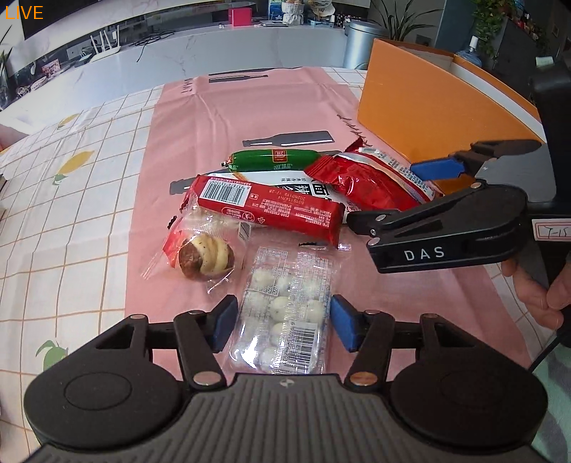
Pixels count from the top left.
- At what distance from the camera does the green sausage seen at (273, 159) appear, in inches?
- 8.8 in.
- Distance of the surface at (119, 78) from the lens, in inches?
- 43.5 in.
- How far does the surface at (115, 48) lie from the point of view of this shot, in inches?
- 39.8 in.
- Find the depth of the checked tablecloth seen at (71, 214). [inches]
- 7.9 in.
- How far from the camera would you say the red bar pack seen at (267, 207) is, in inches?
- 7.0 in.
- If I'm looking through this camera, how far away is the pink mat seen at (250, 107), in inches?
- 12.4 in.
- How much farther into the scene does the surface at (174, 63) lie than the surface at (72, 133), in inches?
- 35.1 in.
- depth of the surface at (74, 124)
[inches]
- 12.1 in.
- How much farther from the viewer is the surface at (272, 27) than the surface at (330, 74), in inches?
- 30.5 in.
